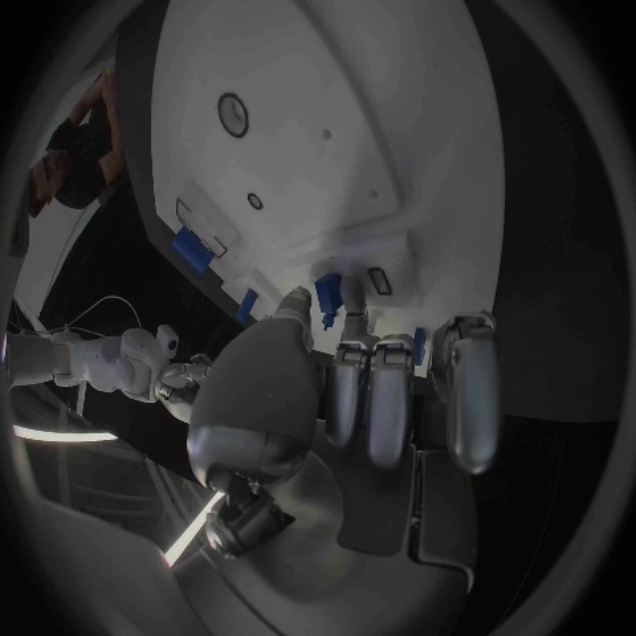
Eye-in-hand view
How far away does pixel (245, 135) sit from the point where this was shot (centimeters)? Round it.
7cm
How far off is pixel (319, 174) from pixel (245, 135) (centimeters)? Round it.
5cm
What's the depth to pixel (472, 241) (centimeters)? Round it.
7cm
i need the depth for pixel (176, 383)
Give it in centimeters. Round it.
24cm
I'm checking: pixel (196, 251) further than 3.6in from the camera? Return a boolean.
True
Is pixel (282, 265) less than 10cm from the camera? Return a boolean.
False
